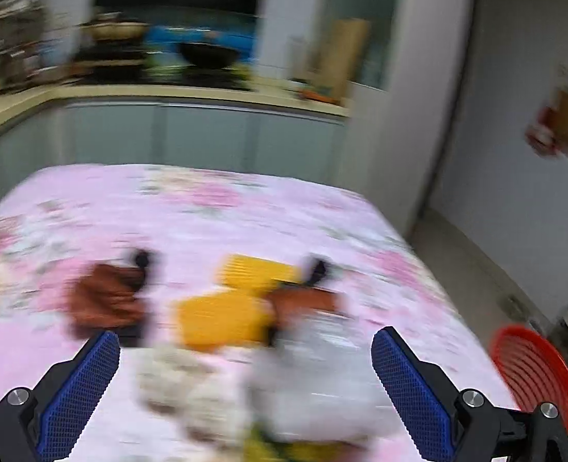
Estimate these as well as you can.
Now find how far point (126, 417) is from point (356, 182). Measure in metres.
About 1.180 m.
Now find how far point (384, 224) is from point (225, 314). Measure in metres.
About 0.379 m.
Now find how far point (367, 145) is from point (166, 199). Measure in metres.
About 0.905 m.
Depth reading at point (166, 199) (metres)?
Around 0.452 m.
Depth reading at point (384, 224) (metres)?
It's roughly 0.556 m from the lens.
